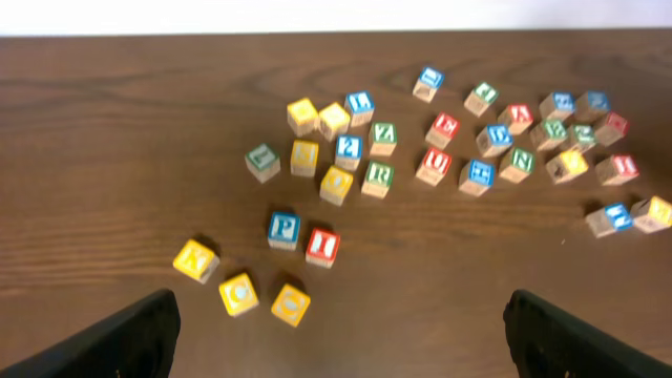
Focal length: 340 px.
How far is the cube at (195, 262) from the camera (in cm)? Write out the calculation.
True size ≈ 3.1 cm
Edge pixels: (188, 275), (205, 247)
Size in the image = √((205 - 188)² + (275 - 247)²) = 33 px
Distance from the camera = focal length × true size / size in the image = 340 × 3.1 / 33 = 31.9 cm
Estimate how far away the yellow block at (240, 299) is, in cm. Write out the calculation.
True size ≈ 3.4 cm
Edge pixels: (231, 279), (245, 311)
Size in the image = √((245 - 231)² + (311 - 279)²) = 35 px
Distance from the camera = focal length × true size / size in the image = 340 × 3.4 / 35 = 33.0 cm
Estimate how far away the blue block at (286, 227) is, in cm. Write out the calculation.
True size ≈ 3.2 cm
Edge pixels: (269, 225), (298, 229)
Size in the image = √((298 - 269)² + (229 - 225)²) = 29 px
Distance from the camera = focal length × true size / size in the image = 340 × 3.2 / 29 = 37.5 cm
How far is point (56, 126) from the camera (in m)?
0.419
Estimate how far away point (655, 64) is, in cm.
59.2
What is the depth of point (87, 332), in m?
0.069
